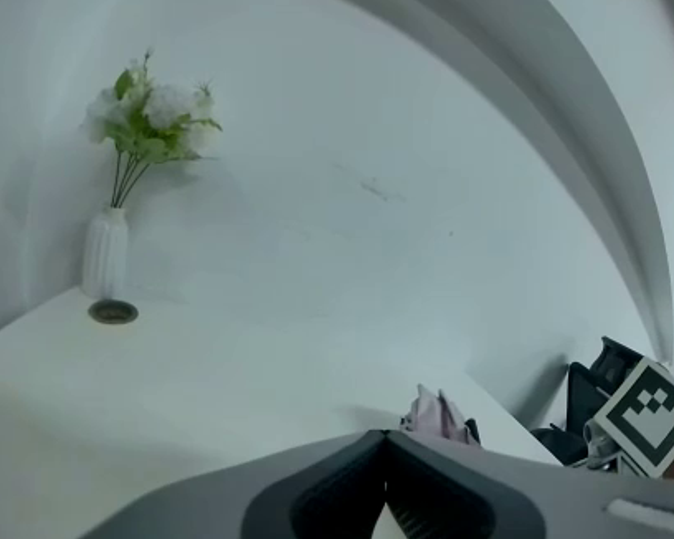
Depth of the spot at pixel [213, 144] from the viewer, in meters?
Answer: 0.347
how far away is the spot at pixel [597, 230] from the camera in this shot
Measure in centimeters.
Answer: 54.8
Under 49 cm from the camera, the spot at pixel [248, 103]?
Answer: Yes
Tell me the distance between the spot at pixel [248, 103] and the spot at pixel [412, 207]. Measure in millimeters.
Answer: 308
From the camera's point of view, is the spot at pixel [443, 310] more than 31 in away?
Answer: No
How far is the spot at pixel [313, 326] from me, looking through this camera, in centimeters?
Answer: 43.2
